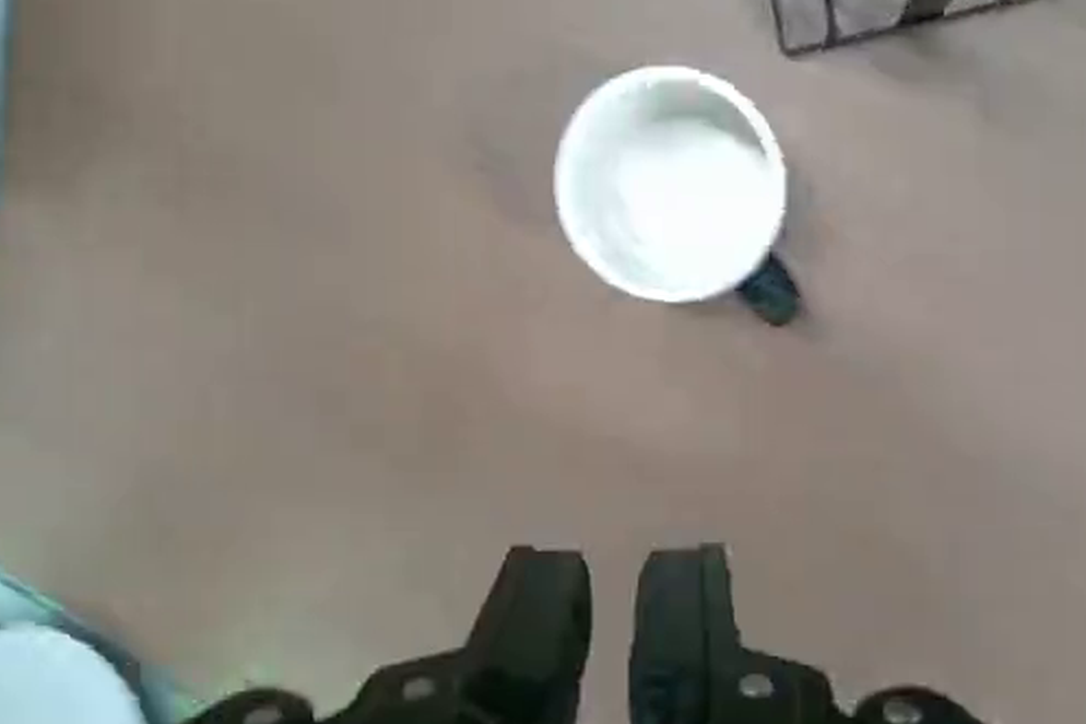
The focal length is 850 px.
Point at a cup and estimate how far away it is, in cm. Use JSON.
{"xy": [671, 167], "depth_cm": 42.9}
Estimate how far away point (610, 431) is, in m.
0.465
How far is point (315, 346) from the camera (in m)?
0.492
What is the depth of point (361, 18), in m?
0.450
